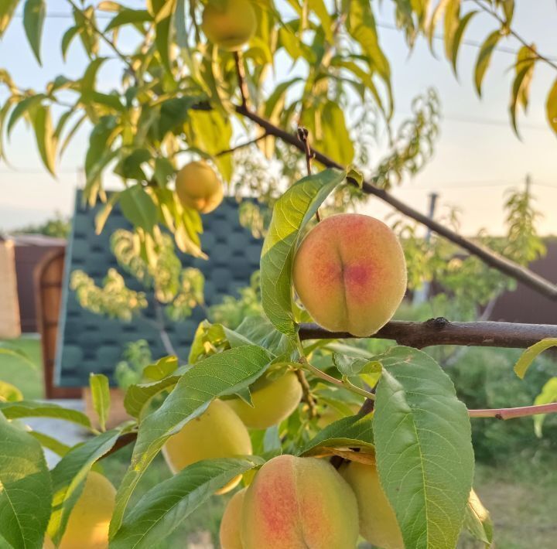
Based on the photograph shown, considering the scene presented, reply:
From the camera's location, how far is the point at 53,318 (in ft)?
12.1

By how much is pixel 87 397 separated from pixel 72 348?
0.87 feet

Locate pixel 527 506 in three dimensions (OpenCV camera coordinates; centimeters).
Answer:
(96, 89, 226)

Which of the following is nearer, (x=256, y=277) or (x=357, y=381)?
(x=357, y=381)

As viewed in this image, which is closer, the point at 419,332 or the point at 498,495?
the point at 419,332

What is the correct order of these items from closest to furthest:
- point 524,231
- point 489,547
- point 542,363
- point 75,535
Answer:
1. point 489,547
2. point 75,535
3. point 524,231
4. point 542,363

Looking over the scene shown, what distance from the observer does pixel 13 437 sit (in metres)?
0.31

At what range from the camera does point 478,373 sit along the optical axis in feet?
10.7

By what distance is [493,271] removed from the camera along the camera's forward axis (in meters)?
2.86

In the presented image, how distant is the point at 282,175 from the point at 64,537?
1382mm

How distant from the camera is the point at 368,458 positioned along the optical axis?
30cm

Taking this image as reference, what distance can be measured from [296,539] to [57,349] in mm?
3104

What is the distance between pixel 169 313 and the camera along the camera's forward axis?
9.43ft

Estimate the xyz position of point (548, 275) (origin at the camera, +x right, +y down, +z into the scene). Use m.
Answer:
(2.73, 0.01, 5.96)

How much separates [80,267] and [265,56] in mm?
2463

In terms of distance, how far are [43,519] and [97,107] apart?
0.80m

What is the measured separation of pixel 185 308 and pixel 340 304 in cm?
241

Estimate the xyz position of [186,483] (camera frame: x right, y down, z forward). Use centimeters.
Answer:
(-5, 11, 30)

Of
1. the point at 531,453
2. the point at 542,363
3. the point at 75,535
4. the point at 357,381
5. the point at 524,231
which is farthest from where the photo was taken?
the point at 542,363

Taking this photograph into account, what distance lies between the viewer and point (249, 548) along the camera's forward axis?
12.1 inches

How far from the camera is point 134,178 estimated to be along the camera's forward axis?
0.84m

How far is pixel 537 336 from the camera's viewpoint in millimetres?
315

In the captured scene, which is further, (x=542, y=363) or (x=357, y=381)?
(x=542, y=363)
